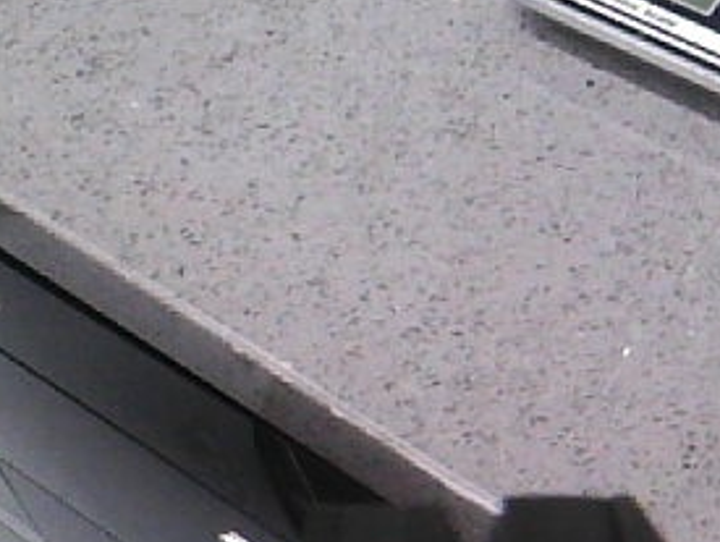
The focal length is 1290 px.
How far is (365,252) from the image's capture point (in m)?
0.382

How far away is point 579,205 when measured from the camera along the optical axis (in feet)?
1.273

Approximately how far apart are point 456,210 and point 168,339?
0.096m

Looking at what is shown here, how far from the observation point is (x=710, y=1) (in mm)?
403

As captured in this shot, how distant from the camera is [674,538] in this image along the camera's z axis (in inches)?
12.90

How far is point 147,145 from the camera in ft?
1.340

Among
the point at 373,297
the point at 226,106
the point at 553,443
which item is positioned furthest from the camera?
the point at 226,106

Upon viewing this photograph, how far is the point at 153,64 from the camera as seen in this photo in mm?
429

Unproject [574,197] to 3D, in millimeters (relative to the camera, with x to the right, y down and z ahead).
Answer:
(66, -22, 390)

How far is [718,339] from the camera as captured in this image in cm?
36.0

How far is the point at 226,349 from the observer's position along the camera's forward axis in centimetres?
37.1

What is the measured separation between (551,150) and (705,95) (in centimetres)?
5.6

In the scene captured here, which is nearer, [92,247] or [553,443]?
[553,443]

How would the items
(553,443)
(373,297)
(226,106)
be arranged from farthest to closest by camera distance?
(226,106), (373,297), (553,443)

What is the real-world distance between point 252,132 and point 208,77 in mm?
28

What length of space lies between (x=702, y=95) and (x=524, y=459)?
144 millimetres

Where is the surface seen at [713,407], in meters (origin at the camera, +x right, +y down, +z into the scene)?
(0.097, 0.037, 0.348)

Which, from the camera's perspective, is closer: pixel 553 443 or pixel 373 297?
pixel 553 443

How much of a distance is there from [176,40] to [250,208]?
7.6 cm

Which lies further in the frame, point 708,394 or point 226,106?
point 226,106

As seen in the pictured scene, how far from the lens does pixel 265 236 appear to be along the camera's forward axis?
1.270 ft

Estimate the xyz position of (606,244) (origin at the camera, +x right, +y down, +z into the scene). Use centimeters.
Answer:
(7.3, -0.8, 38.0)

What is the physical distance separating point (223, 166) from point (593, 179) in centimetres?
11.4
